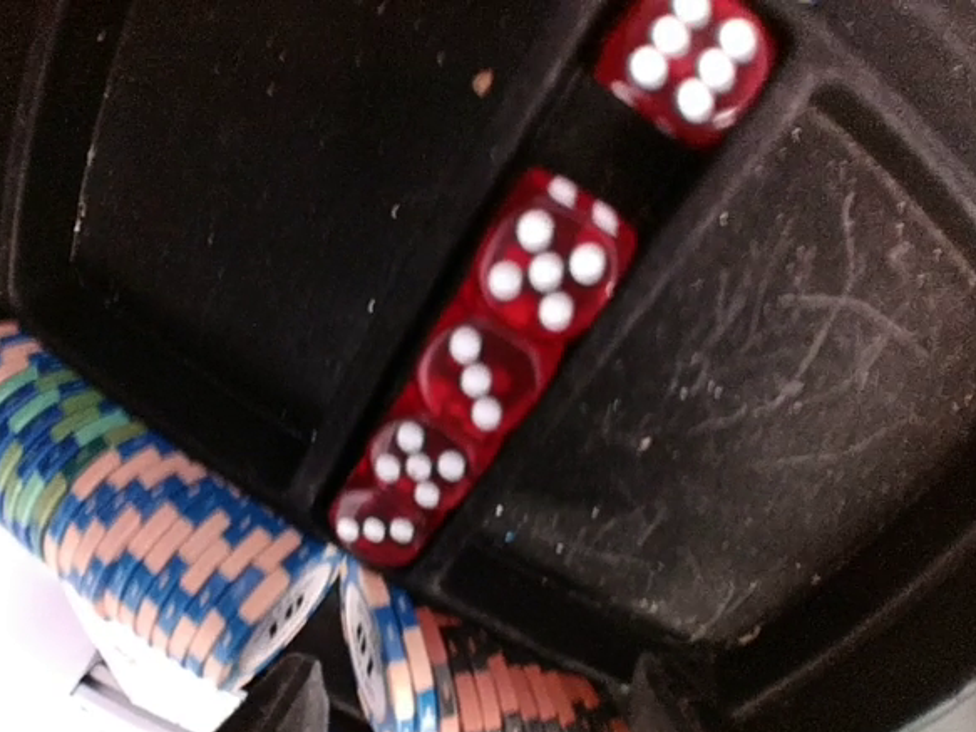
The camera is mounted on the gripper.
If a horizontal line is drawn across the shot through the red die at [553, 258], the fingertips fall below it.
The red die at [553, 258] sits 74 millimetres from the gripper's fingertips.
